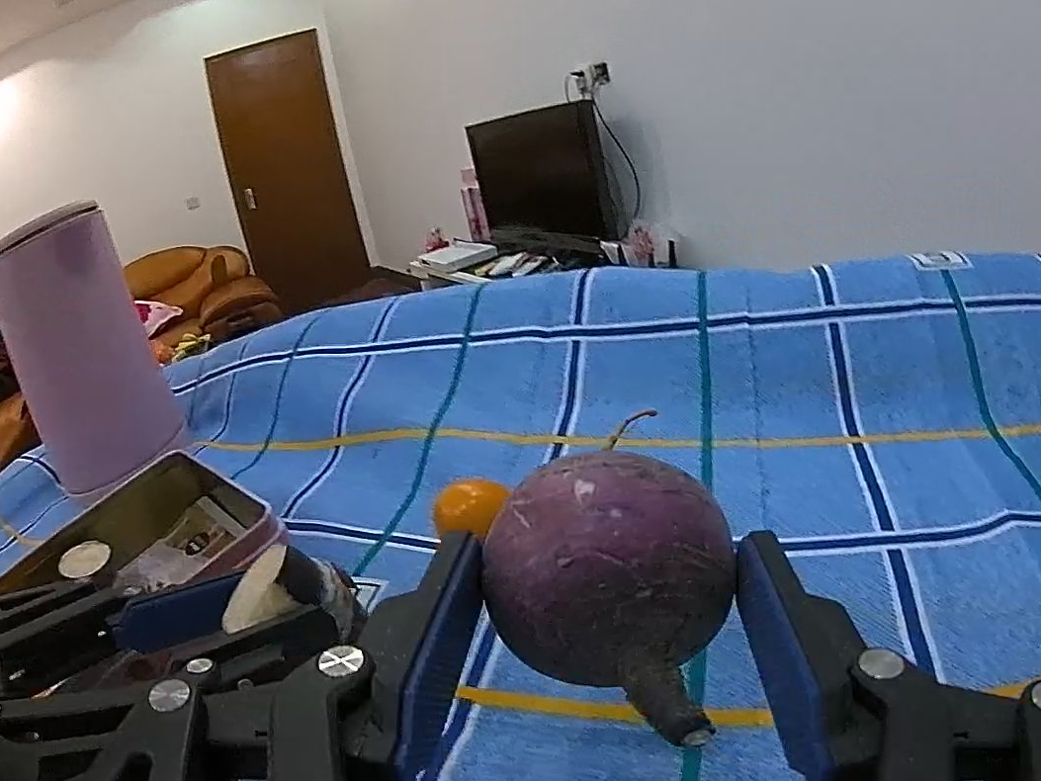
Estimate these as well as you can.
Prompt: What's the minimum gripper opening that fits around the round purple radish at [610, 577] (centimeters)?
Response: 4.8

